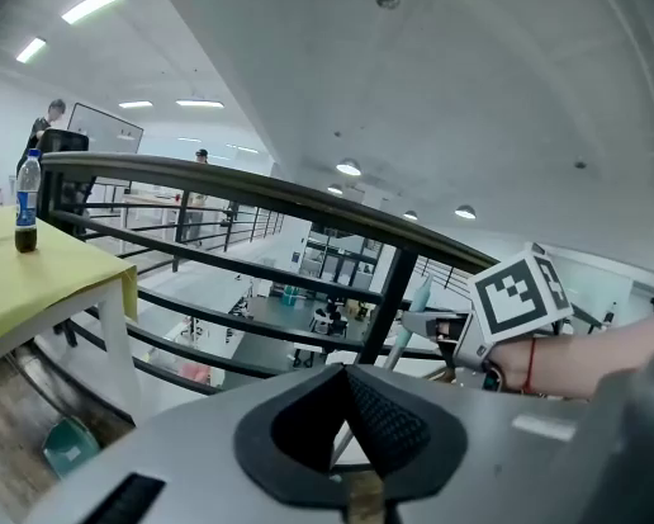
How far from the camera would you say pixel column 369, row 103 is?
roughly 2.76 meters
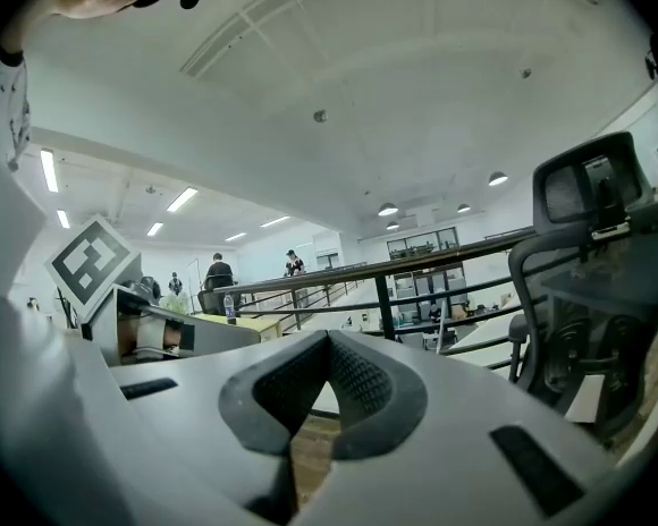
How far from the camera would you say pixel column 290, row 103 is?
roughly 1.87 meters
